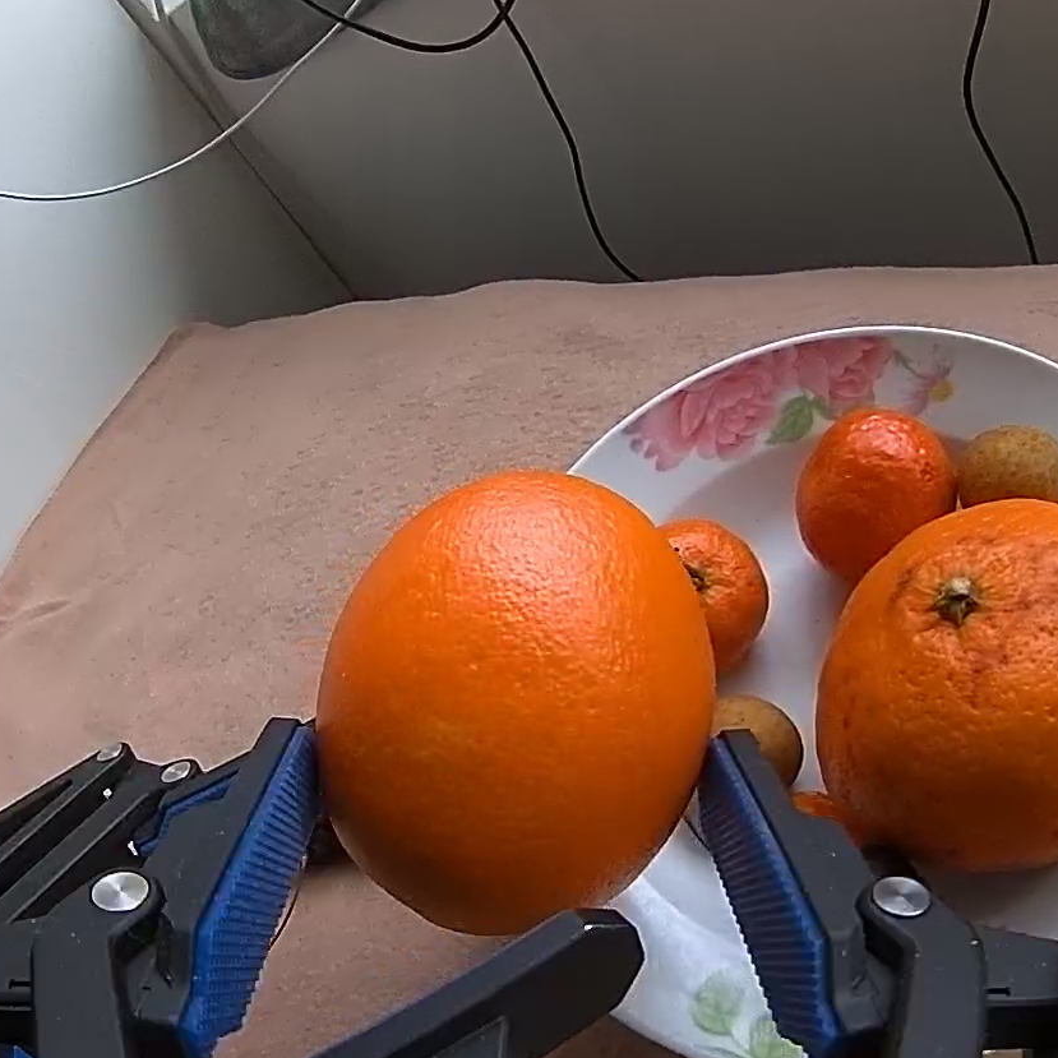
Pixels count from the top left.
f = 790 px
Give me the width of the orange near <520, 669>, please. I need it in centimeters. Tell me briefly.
The orange near <520, 669> measures 5.8 centimeters across.

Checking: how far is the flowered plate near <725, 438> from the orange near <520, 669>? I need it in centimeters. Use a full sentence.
A straight line from the flowered plate near <725, 438> to the orange near <520, 669> would be 12.9 centimeters long.

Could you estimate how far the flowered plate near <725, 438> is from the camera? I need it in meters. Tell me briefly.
The flowered plate near <725, 438> sits 0.205 meters from the camera.

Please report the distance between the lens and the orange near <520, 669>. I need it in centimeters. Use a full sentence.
The orange near <520, 669> has a depth from the camera of 9.9 centimeters.

